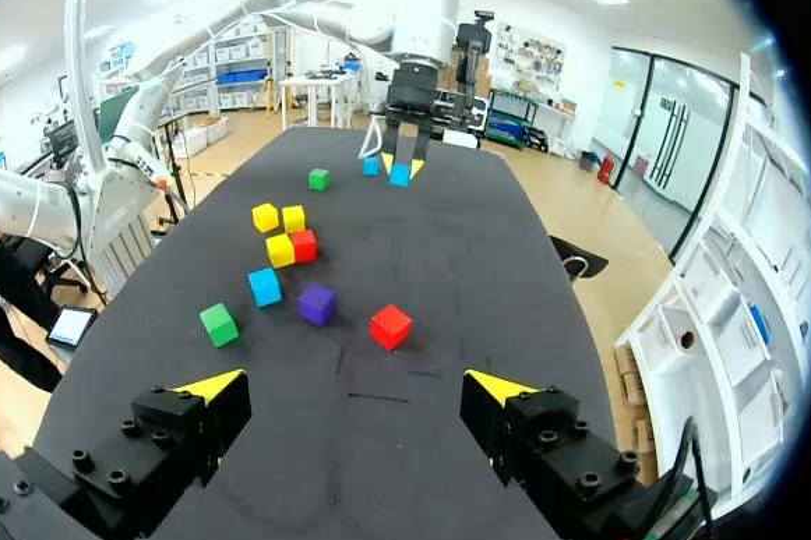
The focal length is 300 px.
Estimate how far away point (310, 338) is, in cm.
30.3
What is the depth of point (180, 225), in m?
0.442
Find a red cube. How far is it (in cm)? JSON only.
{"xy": [390, 327], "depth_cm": 29.0}
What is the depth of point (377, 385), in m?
0.267
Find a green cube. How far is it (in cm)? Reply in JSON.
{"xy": [219, 324], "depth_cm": 27.0}
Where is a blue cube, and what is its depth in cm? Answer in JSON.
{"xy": [263, 281], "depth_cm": 32.1}
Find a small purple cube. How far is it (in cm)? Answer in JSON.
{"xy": [318, 302], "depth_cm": 30.5}
